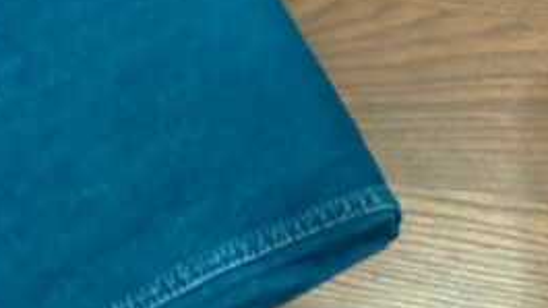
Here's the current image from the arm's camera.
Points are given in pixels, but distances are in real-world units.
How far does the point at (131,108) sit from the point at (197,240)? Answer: 7.5 cm
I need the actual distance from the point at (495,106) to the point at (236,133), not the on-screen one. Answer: 16.0 cm
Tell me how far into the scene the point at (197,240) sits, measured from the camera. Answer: 30.3 cm
